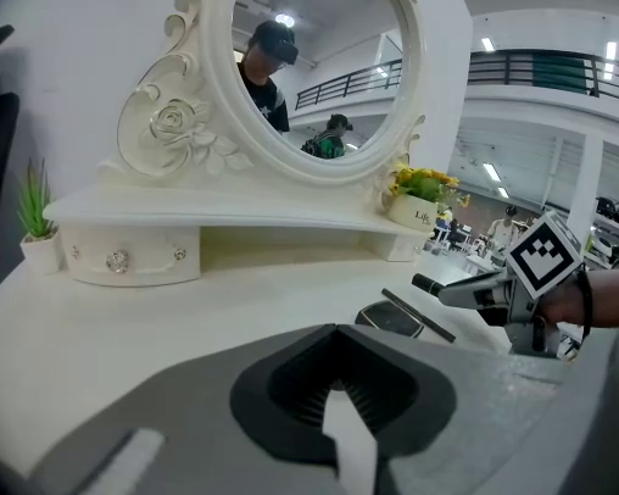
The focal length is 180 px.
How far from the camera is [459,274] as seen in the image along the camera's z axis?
17.41 inches

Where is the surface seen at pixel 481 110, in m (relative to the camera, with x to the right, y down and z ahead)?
(2.224, -1.801, 1.403)

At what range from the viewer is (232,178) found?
28.4 cm

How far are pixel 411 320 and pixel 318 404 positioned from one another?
0.167 m

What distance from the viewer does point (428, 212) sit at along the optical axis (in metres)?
0.391

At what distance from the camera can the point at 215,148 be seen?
251 millimetres

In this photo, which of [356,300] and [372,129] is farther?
[372,129]

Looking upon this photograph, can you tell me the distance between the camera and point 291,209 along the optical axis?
0.310m

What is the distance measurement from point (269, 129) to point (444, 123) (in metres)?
0.664

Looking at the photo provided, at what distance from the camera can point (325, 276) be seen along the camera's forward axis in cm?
30.4

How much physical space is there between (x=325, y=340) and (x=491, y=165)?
206.23 inches

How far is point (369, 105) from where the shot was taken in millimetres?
3011

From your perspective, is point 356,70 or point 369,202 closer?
point 369,202

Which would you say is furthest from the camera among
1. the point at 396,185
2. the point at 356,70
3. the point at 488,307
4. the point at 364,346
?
the point at 356,70

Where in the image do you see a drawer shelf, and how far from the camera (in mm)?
[246,212], 218 mm

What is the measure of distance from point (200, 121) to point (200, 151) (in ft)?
0.150

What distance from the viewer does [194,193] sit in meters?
0.260

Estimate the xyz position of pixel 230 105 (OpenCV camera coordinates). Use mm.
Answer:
(-122, -205, 220)

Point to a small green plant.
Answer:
(33, 212)
